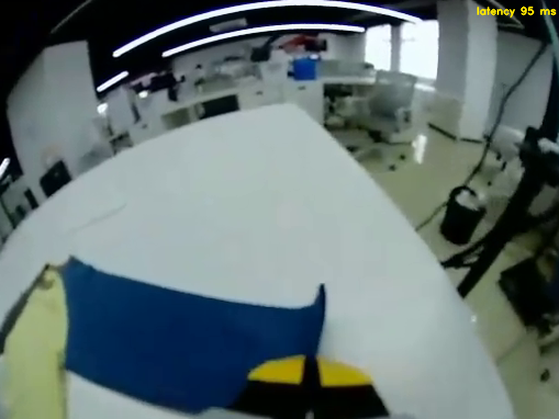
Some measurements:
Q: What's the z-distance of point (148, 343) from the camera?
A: 15.5 cm
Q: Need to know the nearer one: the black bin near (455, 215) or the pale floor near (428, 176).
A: The black bin
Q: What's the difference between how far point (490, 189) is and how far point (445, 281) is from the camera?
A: 144.9 cm
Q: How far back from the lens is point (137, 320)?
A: 17.6 cm
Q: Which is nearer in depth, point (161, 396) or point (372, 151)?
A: Point (161, 396)
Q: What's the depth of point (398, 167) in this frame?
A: 199.7 cm
